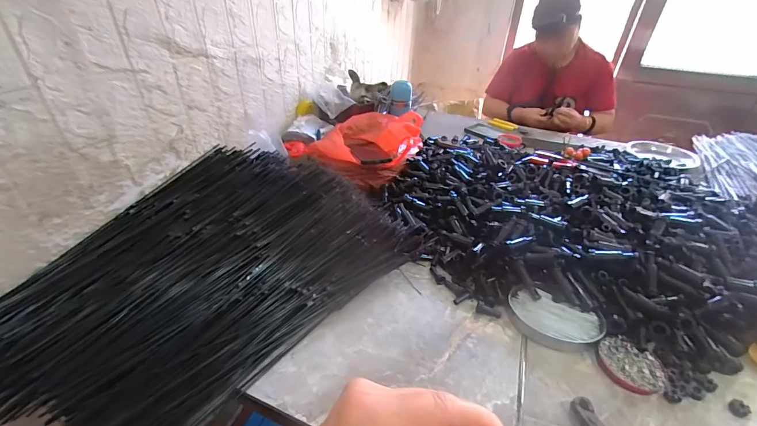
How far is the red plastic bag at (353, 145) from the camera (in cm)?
89.4
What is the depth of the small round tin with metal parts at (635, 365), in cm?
47.5
